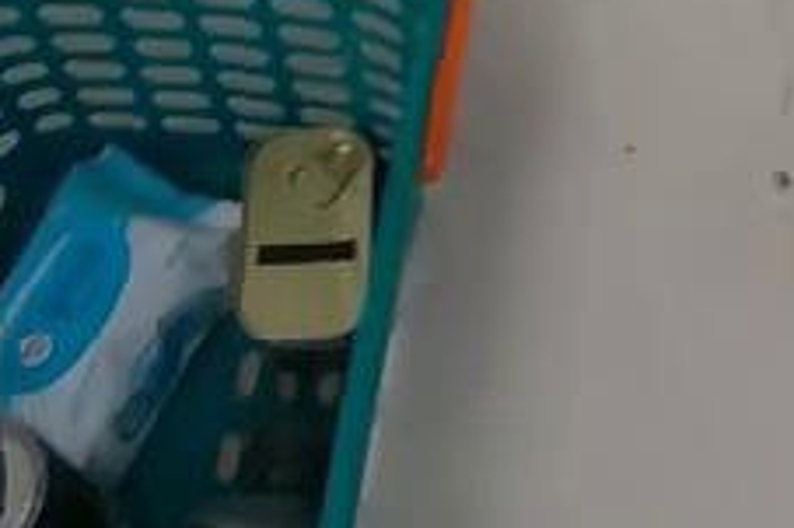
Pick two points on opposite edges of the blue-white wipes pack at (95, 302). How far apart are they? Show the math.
Actual size ≈ 7.9 cm
Opposite edges: (20, 260), (187, 355)
Apparent size = √((187 − 20)² + (355 − 260)²) = 192 px
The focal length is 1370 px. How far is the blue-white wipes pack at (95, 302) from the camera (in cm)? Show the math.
Depth = focal length × actual size / apparent size = 1370 × 7.9 / 192 = 56.4 cm
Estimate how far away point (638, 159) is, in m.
0.496
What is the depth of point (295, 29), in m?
0.559
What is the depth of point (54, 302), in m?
0.557
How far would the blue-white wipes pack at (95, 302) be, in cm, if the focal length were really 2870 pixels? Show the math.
Depth = focal length × actual size / apparent size = 2870 × 7.9 / 192 = 118.1 cm
